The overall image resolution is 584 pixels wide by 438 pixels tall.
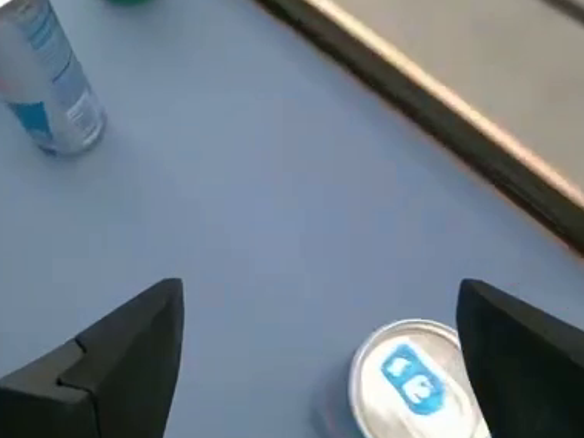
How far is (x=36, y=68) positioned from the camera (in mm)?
261

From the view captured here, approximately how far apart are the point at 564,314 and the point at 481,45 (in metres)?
1.33

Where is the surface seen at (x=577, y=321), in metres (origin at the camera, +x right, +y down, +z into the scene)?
(0.155, 0.056, 0.275)

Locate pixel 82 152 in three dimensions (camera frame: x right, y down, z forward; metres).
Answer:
(-0.142, -0.045, 0.332)

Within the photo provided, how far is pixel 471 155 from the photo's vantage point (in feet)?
1.06

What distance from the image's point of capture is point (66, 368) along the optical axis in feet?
0.21

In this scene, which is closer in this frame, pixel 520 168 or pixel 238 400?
pixel 238 400

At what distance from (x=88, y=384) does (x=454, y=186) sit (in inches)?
11.13

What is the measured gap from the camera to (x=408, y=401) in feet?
0.57

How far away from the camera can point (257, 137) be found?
0.33m

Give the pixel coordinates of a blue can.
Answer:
(418, 397)

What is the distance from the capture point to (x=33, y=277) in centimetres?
28.9

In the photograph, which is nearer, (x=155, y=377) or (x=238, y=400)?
(x=155, y=377)

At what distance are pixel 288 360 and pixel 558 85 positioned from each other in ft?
4.57

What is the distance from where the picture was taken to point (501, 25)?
1.46 meters

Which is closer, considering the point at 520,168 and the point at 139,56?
the point at 520,168

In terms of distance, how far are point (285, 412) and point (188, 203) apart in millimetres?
136

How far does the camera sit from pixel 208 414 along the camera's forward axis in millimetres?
255
